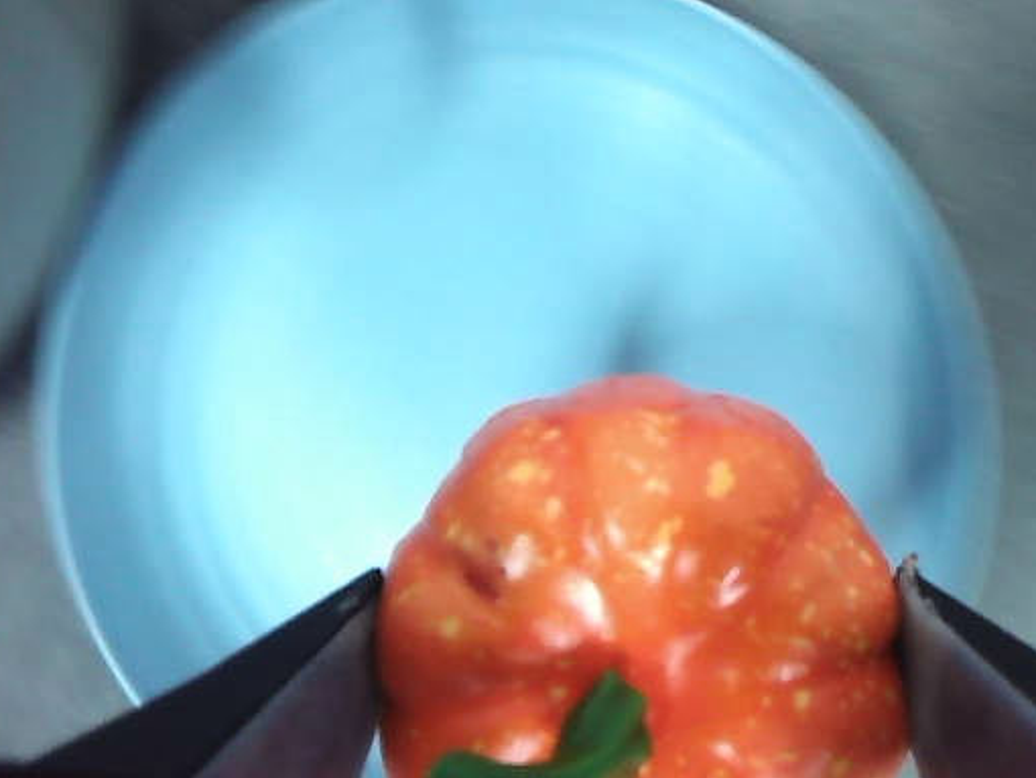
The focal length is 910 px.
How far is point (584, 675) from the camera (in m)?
0.105
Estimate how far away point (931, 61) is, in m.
0.228
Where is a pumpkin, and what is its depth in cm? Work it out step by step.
Pixel: (644, 634)
Endpoints: (380, 641), (892, 641)
Span in the image = 892 - 380 = 512 px
Real span ~ 6.5 cm
Depth = focal length * real span / span in the image = 910 * 6.5 / 512 = 11.6 cm
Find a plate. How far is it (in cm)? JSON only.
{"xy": [504, 299], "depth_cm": 22.2}
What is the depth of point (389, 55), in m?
0.208
